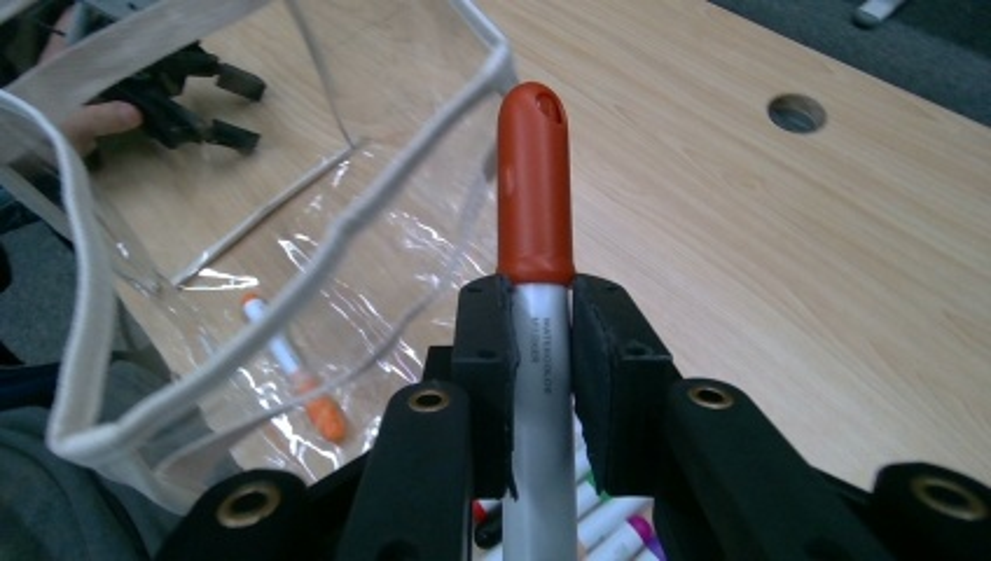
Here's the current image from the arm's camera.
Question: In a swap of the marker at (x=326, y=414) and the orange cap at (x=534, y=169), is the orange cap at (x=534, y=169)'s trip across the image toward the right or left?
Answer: Left.

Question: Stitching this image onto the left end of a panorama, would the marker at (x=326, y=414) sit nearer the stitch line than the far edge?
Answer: No.

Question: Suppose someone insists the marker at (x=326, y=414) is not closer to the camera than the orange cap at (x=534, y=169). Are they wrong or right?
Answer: Right.

